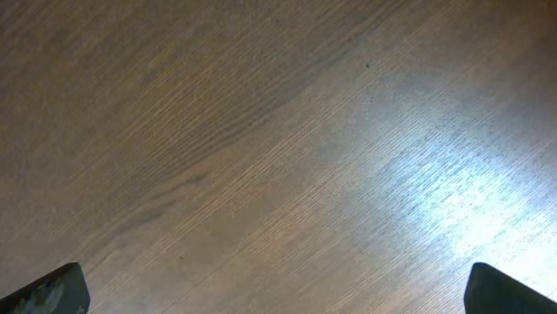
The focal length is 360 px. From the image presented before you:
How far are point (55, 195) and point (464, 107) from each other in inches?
14.27

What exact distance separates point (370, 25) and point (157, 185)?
22.3cm

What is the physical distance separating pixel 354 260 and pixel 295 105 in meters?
0.160

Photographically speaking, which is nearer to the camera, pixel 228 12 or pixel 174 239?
pixel 228 12

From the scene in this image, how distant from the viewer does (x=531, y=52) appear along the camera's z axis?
0.314m

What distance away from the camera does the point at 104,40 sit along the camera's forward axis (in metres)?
0.279

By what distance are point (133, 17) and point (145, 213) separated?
16.2 cm

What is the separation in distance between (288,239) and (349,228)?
5.7 cm

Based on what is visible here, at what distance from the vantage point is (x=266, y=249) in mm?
338

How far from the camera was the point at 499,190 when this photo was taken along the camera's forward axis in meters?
0.346

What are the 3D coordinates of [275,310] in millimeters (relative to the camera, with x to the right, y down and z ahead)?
(-3, 149, 356)

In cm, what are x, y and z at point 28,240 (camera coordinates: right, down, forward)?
(-21.6, 7.2, 31.4)

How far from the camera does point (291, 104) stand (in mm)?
306

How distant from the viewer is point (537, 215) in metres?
0.358

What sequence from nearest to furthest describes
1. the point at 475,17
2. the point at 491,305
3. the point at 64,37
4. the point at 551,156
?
the point at 491,305 < the point at 64,37 < the point at 475,17 < the point at 551,156

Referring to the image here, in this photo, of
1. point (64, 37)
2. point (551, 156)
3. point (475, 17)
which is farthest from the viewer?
point (551, 156)

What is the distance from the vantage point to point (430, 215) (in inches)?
13.63

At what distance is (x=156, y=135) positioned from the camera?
302 mm

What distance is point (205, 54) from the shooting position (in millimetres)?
289

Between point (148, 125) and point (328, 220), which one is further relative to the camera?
point (328, 220)

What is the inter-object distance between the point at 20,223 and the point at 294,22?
0.285 meters

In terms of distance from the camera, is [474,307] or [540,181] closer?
[474,307]

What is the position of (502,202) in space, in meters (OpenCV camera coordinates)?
(0.217, 0.044, 0.350)
